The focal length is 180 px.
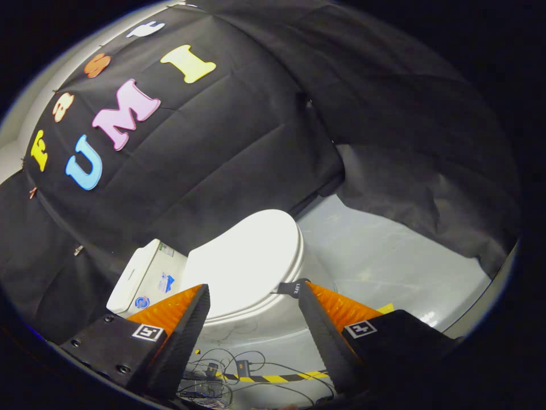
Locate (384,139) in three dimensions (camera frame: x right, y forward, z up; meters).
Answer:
(0.463, 0.595, 0.305)

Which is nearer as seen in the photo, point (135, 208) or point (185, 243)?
point (135, 208)

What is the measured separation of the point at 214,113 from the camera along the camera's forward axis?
2.419 ft

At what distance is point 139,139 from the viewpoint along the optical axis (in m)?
0.69

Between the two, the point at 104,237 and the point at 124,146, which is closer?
the point at 124,146

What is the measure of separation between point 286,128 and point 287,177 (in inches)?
12.35

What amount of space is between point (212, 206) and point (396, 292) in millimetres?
1047

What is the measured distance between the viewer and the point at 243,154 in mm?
884

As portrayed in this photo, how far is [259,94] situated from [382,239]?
100.6cm

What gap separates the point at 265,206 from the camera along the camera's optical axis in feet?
3.58

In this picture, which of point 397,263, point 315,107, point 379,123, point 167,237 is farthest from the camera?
point 167,237

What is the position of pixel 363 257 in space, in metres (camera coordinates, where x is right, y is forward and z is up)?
(0.445, 0.775, -0.283)

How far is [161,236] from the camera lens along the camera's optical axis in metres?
0.99

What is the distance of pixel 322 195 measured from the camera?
1199mm

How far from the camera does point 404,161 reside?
0.59m

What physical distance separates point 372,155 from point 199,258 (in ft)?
3.04

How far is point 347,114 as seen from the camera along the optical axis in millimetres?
645

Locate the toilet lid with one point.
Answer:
[245, 262]
